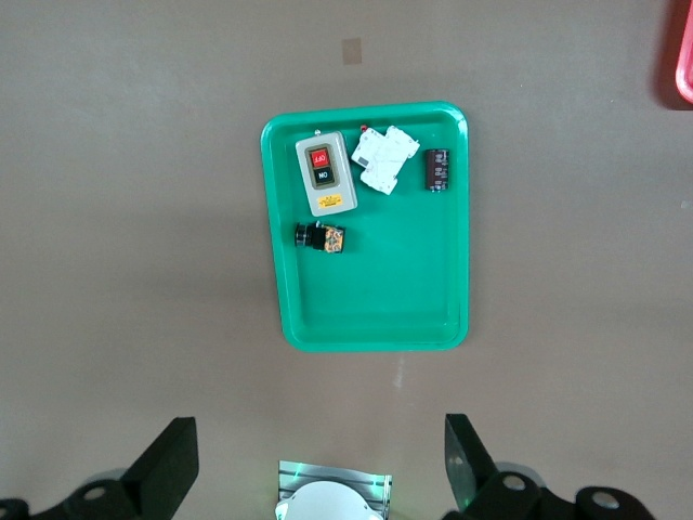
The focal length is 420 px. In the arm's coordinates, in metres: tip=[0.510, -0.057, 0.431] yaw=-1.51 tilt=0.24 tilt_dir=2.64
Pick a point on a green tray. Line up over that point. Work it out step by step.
Green tray: at (393, 293)
Spot straight below the gripper: (382, 219)
Offset right in the picture: about 0.017 m
Offset up in the picture: about -0.107 m
Picture right, in the arm's axes = (cos(yaw), sin(yaw)) = (cos(-1.51), sin(-1.51)) = (0.061, -0.998)
Picture up, in the arm's axes = (-sin(yaw), cos(yaw)) = (0.998, 0.061)
Move = offset right * picture right + offset up * picture up = 0.017 * (0.061, -0.998) + (-0.107) * (0.998, 0.061) = (-0.106, -0.023) m
Target = tip + move = (0.510, -0.057) + (-0.106, -0.023) = (0.404, -0.080) m
Distance to move = sqrt((-0.106)^2 + (-0.023)^2) = 0.108 m
Lined up before the move (within 0.02 m)? 0.108 >= 0.02, so no
